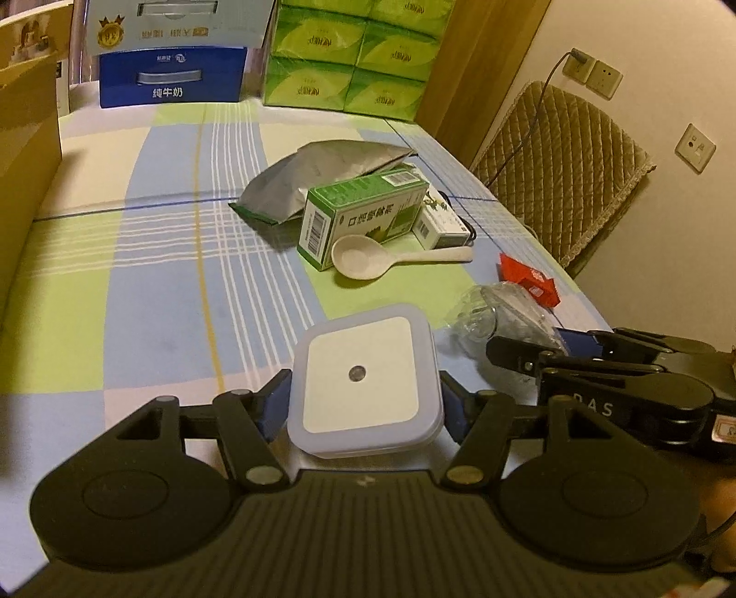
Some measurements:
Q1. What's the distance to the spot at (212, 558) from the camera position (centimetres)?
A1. roughly 3.7 cm

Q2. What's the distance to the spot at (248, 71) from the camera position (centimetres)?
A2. roughly 41.2 cm

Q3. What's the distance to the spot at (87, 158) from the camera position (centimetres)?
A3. roughly 25.6 cm

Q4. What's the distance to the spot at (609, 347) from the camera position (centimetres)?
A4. roughly 18.1 cm

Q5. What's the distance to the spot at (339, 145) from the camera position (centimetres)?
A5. roughly 29.5 cm

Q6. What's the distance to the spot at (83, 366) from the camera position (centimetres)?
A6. roughly 14.1 cm

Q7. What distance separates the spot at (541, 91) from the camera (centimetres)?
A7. roughly 69.2 cm

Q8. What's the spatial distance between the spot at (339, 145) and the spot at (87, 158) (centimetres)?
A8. roughly 27.7 cm

